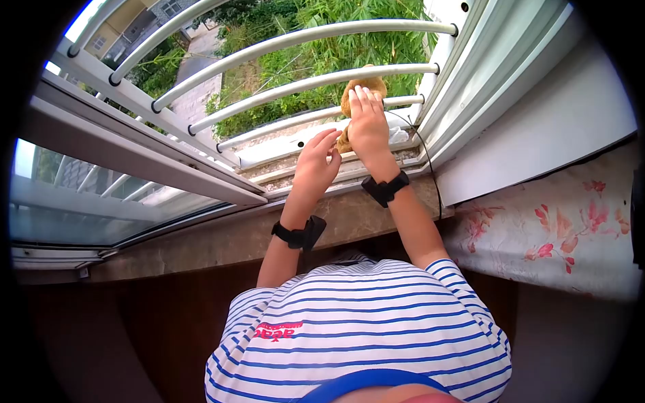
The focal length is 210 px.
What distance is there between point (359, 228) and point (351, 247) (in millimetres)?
625

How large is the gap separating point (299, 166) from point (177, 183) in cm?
20.0

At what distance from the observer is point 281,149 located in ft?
1.680

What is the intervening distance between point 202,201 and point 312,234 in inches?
11.77

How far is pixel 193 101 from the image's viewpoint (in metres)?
6.146

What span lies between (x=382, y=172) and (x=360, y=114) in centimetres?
10.9

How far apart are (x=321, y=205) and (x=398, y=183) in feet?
0.641

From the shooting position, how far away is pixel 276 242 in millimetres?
363

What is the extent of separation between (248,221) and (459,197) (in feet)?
1.642

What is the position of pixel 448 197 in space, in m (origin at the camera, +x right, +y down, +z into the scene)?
(0.292, -0.013, 0.423)

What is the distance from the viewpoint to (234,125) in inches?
212.82

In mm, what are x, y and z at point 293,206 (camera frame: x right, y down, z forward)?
(-48, 8, 350)

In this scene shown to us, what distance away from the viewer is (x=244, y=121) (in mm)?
5316

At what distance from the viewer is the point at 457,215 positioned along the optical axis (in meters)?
0.522

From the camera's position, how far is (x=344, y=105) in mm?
379

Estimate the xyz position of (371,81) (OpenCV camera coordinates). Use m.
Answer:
(0.105, -0.264, 0.396)

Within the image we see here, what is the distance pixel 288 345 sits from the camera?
17.5 centimetres

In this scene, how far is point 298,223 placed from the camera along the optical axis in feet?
1.179
